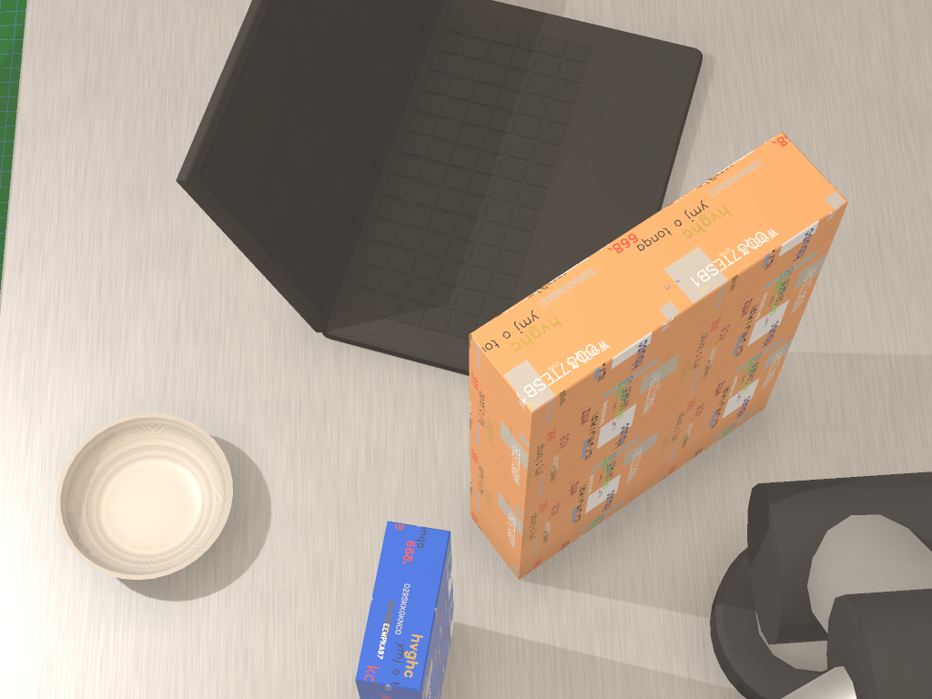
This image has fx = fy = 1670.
depth from camera for the box at [643, 352]
Reply in plain English.
The box at [643, 352] sits about 88.4 centimeters away.

Let me check the distance from the bowl at [144, 496] to the box at [643, 352]. Reply in plain English.
Approximately 40.8 centimeters.

What's farther from the viewpoint: the surface at [224, 202] or the laptop at [431, 158]? Reply in plain English.
That's the laptop at [431, 158].

Say the depth of the bowl at [144, 496]. Reply in plain English.
The depth is 113.0 centimeters.

Estimate the camera's range to the surface at [460, 325]. Reply in plain English.
About 117.3 centimeters from the camera.

Could you estimate how far the surface at [635, 129] is from the camera? Reply in plain English.
Its depth is about 124.1 centimeters.

